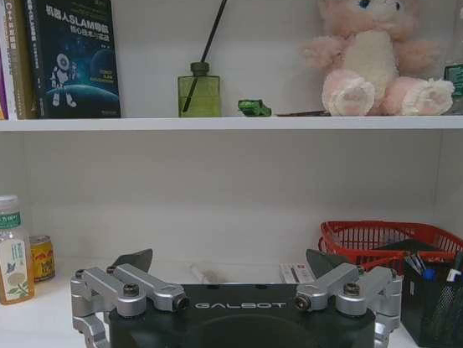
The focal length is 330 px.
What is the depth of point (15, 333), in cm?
52.7
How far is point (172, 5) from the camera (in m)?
0.707
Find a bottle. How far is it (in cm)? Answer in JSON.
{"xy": [12, 250], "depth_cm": 60.5}
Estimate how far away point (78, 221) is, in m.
0.825
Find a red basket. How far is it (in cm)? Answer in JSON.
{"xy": [354, 240], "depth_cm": 74.2}
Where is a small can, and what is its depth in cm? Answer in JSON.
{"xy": [41, 242], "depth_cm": 70.1}
